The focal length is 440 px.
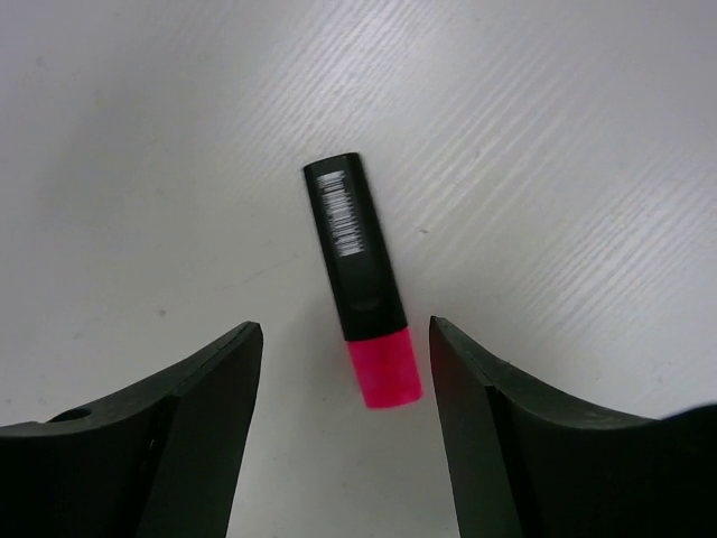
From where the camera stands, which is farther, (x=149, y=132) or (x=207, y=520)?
(x=149, y=132)

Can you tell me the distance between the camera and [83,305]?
0.208 meters

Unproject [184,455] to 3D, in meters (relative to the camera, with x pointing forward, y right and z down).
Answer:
(0.084, -0.034, 0.035)

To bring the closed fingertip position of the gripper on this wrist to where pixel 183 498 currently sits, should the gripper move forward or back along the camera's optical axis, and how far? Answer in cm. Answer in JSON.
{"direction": "back", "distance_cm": 6.5}

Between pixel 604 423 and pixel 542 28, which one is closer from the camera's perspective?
pixel 604 423

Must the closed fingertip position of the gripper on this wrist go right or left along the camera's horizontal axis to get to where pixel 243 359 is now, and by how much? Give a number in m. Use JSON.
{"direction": "left", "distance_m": 0.028}

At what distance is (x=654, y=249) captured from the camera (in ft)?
0.579

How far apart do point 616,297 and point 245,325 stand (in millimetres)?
149

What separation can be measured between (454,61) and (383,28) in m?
0.030

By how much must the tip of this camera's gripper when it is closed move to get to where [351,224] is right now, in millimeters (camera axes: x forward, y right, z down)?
(25, 1, -38)

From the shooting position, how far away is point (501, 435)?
2.89 inches

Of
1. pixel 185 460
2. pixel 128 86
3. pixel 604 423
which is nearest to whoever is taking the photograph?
pixel 604 423

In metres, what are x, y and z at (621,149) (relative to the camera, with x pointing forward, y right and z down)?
(0.170, 0.101, -0.047)

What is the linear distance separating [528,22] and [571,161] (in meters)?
0.054

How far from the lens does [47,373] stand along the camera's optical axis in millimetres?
219

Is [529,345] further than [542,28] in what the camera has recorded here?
Yes

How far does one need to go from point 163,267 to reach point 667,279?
0.707 ft

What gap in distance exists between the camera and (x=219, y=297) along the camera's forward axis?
20.0 cm

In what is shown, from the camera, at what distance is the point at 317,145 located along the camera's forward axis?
0.593ft

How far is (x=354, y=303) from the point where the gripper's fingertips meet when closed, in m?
0.031

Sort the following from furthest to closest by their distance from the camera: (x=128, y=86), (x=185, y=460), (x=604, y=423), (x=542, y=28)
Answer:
(x=128, y=86) → (x=542, y=28) → (x=185, y=460) → (x=604, y=423)

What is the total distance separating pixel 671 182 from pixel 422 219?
0.318 ft

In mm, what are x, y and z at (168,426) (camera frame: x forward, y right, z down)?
(78, -34, 27)

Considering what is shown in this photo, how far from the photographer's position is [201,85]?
0.180 metres

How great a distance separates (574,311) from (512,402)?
0.125 meters

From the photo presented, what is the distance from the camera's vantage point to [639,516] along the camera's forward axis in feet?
0.140

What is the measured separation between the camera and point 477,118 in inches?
6.79
